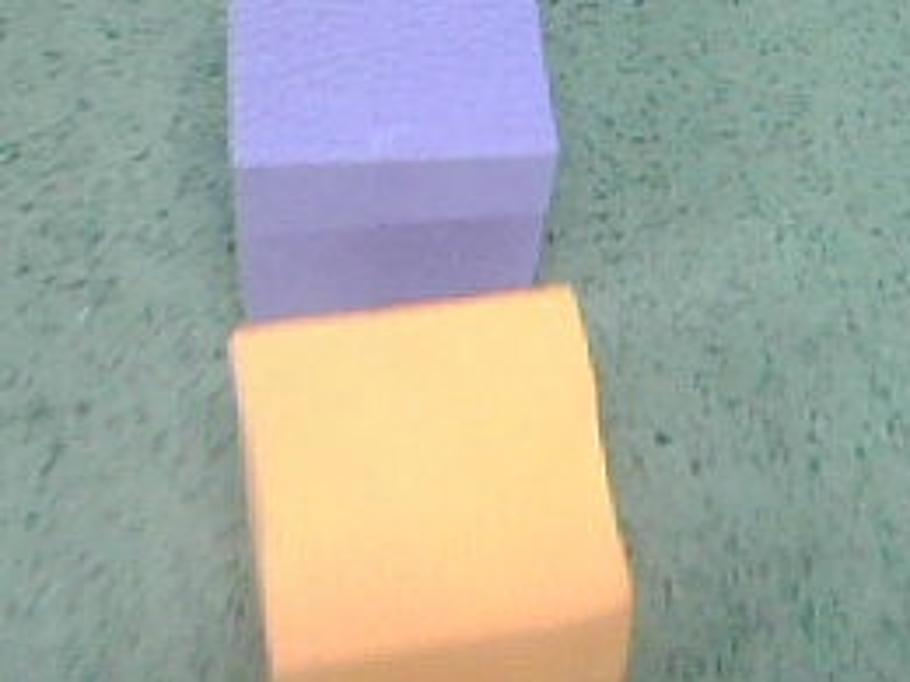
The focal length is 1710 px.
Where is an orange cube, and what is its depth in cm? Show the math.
Pixel: (428, 477)
Edges: (256, 557), (613, 511)
Size in the image = sqrt((613 - 256)**2 + (557 - 511)**2) = 360 px
True size ~ 5.6 cm
Depth = focal length * true size / size in the image = 1710 * 5.6 / 360 = 26.6 cm
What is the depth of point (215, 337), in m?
0.352
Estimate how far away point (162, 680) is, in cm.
31.0
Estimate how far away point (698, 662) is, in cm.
32.2
